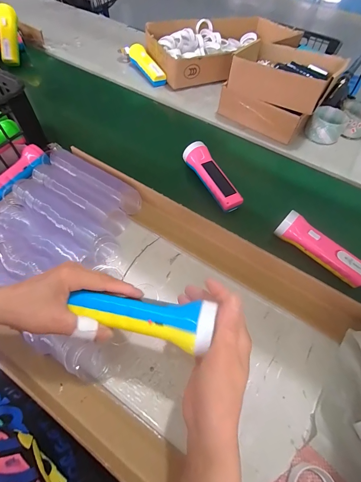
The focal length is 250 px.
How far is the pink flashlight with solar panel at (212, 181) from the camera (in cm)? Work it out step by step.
Opposite edges: (188, 145), (236, 208)
Real size ≈ 16.2 cm
Size in the image = √((236 - 188)² + (208 - 145)²) = 79 px
Depth = focal length × real size / size in the image = 250 × 16.2 / 79 = 51.3 cm
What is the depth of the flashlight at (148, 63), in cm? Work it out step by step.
Opposite edges: (131, 45), (163, 85)
Real size ≈ 15.1 cm
Size in the image = √((163 - 131)² + (85 - 45)²) = 51 px
Depth = focal length × real size / size in the image = 250 × 15.1 / 51 = 74.0 cm
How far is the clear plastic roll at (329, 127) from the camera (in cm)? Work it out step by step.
Opposite edges: (334, 107), (317, 144)
Real size ≈ 9.9 cm
Size in the image = √((334 - 317)² + (144 - 107)²) = 41 px
Depth = focal length × real size / size in the image = 250 × 9.9 / 41 = 60.4 cm
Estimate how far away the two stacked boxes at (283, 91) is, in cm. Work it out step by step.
Opposite edges: (232, 56), (329, 92)
Real size ≈ 25.3 cm
Size in the image = √((329 - 232)² + (92 - 56)²) = 103 px
Depth = focal length × real size / size in the image = 250 × 25.3 / 103 = 61.4 cm
